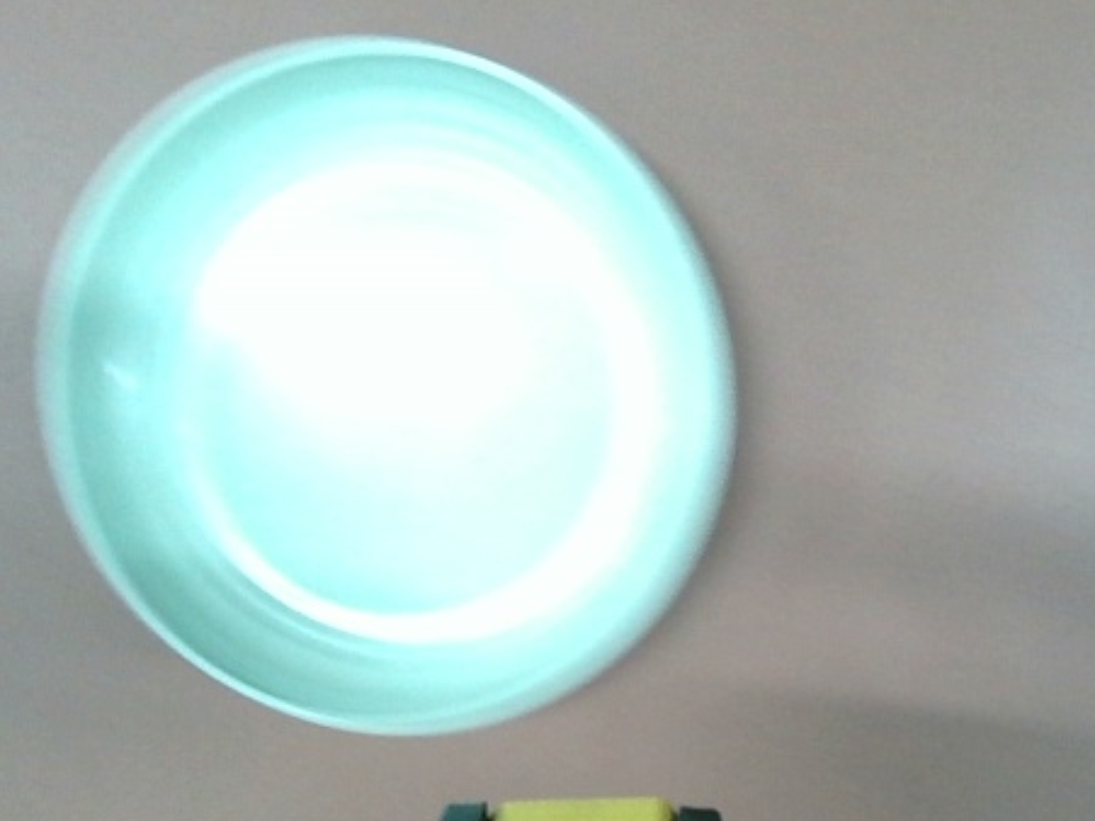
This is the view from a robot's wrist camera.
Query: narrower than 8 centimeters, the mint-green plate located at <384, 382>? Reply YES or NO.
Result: NO
